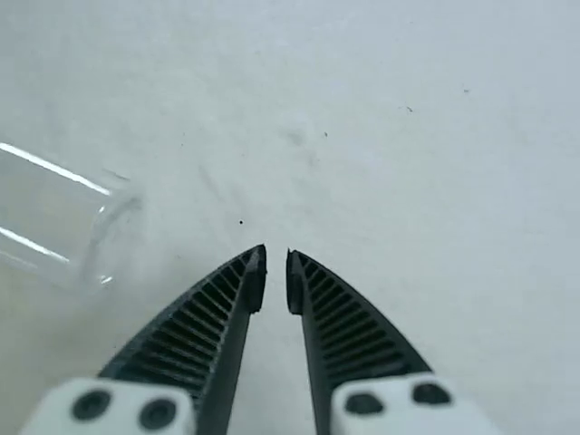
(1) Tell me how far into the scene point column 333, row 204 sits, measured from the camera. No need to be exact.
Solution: 0.18m
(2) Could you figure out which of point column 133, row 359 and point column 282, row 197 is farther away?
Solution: Point column 282, row 197
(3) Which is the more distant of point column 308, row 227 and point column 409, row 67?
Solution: Point column 409, row 67
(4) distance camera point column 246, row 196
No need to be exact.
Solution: 0.18m
